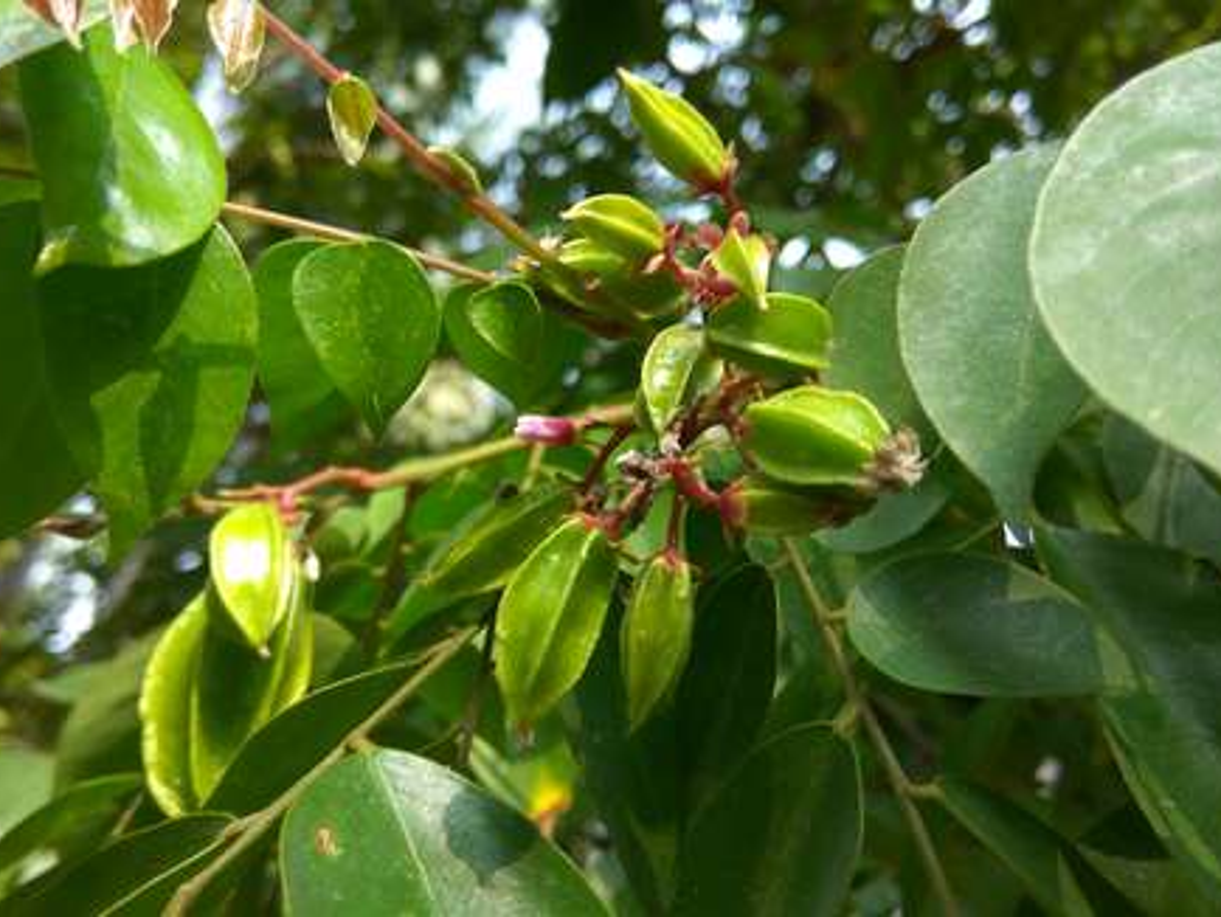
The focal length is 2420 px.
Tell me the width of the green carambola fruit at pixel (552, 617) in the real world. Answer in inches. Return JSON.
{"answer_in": 0.6}
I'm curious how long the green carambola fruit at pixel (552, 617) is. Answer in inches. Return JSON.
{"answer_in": 1.2}
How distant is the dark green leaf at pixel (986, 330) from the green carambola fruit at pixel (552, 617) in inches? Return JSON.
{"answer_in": 2.8}
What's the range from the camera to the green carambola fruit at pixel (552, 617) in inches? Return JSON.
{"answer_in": 13.3}
